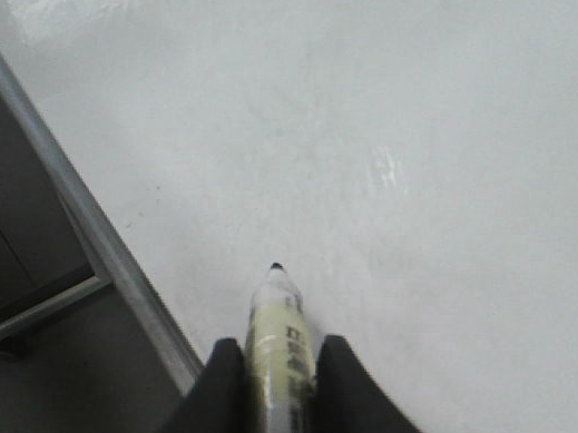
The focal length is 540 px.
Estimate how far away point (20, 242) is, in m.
1.130
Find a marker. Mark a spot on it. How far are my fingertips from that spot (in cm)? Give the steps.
Where the fingertips would meet: at (287, 379), depth ~ 11.7 cm
Marker: at (277, 348), depth ~ 10.3 cm
Ahead = object depth - fingertip depth = 10.3 - 11.7 = -1.4 cm
Right of the fingertips ~ -0.2 cm
Down from the fingertips ~ -1.0 cm
Total distance = sqrt(ahead**2 + right**2 + down**2) = sqrt((-1.4)**2 + (-0.2)**2 + (-1.0)**2) = 1.7 cm
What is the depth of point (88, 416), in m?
1.212
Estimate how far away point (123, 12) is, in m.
0.366
